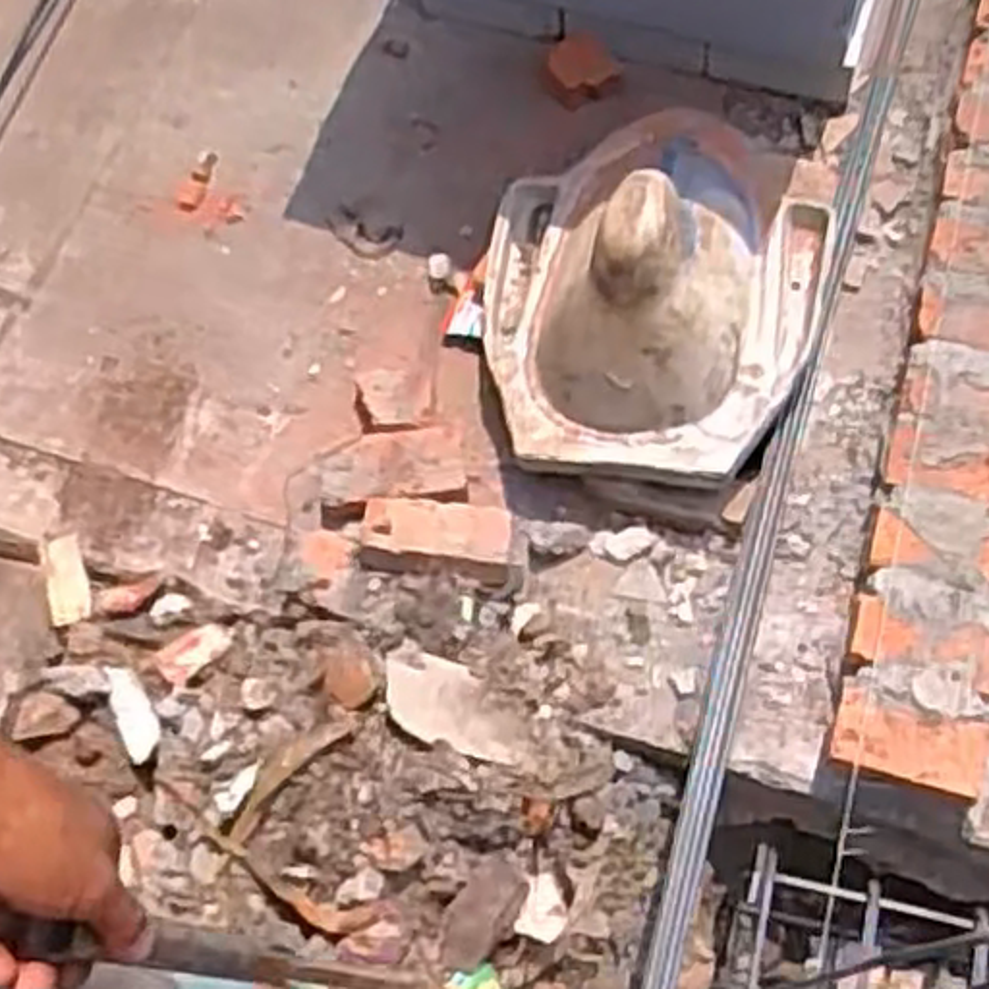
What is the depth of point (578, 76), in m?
1.667
